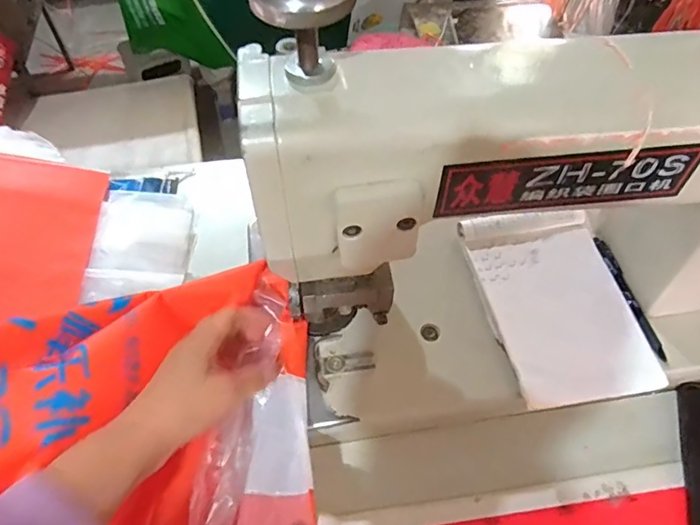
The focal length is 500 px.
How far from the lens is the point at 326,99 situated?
27.2 centimetres

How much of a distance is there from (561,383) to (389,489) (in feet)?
0.564

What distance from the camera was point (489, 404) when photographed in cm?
42.7

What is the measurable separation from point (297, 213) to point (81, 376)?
19.4 cm

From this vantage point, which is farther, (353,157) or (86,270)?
(86,270)

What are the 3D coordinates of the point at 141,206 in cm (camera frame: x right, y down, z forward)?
(-24.5, -6.6, 58.6)

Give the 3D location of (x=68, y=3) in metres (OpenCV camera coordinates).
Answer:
(-1.142, -1.048, 2.022)

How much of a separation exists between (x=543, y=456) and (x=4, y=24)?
1.760 meters

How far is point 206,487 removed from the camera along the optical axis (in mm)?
358

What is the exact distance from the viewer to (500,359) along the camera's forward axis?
43.8 cm

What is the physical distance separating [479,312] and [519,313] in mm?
37

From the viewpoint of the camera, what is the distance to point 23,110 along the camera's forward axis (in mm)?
1456

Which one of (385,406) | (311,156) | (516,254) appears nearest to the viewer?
(311,156)

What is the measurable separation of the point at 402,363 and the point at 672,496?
0.247 metres

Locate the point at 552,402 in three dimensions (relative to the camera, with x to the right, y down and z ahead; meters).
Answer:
(0.167, 0.115, 0.411)

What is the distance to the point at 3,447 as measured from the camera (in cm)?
29.9

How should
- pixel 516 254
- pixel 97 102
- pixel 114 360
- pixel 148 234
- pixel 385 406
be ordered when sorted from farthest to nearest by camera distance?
pixel 97 102
pixel 148 234
pixel 516 254
pixel 385 406
pixel 114 360

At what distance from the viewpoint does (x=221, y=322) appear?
398mm

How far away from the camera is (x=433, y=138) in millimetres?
271

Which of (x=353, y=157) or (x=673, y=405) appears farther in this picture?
(x=673, y=405)

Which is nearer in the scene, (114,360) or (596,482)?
(114,360)

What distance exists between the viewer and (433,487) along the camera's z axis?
0.425m

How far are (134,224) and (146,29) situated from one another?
1.241 m
